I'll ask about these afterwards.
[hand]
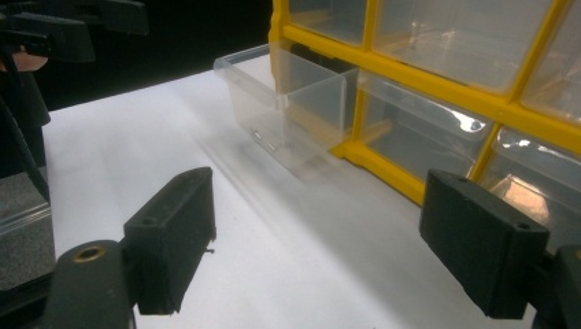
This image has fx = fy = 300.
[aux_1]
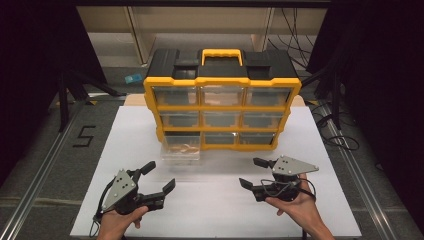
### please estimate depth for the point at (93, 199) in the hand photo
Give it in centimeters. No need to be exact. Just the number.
30

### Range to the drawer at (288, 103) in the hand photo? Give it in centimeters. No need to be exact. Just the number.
24

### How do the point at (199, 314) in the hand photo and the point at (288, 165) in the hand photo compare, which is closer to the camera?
point at (199, 314) in the hand photo

